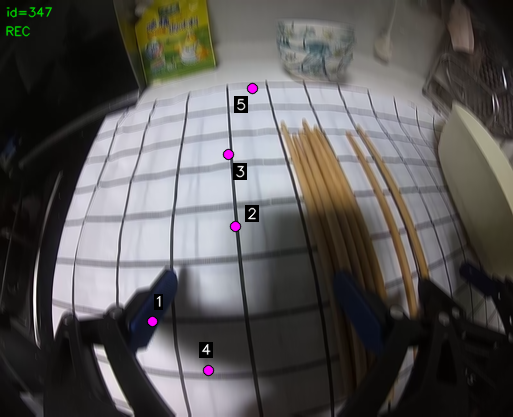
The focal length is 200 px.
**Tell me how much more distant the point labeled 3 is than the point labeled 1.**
about 3.6 inches

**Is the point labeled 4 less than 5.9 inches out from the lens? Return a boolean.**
true

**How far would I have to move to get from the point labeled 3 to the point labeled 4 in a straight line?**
about 6.5 inches

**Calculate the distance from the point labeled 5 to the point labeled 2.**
about 6.5 inches

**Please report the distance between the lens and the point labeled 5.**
about 7.6 inches

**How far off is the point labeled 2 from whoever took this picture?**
about 5.3 inches

